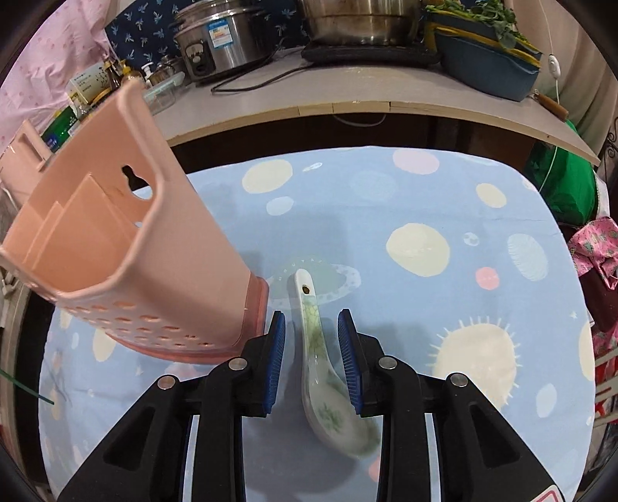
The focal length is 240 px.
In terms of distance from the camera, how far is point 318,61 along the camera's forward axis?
13.89 inches

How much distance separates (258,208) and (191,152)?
9.52 inches

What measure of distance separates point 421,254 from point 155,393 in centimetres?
16.8

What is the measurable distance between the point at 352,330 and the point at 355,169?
6.42 inches

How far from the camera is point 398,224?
0.171m

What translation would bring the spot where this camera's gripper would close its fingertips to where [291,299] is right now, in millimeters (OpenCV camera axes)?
(-13, -10, 25)

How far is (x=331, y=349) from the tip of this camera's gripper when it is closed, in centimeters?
1.9

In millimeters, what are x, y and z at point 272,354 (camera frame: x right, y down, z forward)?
(-15, 38, 89)

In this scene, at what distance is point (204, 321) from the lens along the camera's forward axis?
97 mm

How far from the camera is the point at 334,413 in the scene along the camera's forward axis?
109mm

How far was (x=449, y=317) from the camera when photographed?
0.418 feet

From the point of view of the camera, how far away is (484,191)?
17.6cm

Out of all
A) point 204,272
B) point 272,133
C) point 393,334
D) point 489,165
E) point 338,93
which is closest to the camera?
point 204,272

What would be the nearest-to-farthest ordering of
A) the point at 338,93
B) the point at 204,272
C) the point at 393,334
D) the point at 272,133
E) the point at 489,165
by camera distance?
the point at 204,272
the point at 393,334
the point at 489,165
the point at 338,93
the point at 272,133

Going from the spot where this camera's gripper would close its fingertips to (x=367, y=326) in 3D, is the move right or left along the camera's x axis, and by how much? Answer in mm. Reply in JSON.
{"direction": "right", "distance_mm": 33}

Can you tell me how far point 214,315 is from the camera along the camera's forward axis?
4.01 inches

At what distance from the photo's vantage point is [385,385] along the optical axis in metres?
0.072

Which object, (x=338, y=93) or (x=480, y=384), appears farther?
(x=338, y=93)

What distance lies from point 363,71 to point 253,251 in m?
0.386

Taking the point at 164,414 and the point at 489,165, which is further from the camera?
the point at 489,165

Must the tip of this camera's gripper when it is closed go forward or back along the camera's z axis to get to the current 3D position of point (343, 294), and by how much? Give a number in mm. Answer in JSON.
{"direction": "forward", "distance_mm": 20}

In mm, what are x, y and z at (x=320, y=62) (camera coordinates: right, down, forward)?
(20, -394, 358)

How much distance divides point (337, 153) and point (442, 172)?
0.109m

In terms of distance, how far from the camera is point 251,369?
0.078 meters

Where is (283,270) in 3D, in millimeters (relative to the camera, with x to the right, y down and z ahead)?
(-19, 8, 167)

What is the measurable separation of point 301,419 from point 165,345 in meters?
0.090

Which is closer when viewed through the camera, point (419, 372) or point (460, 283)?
point (419, 372)
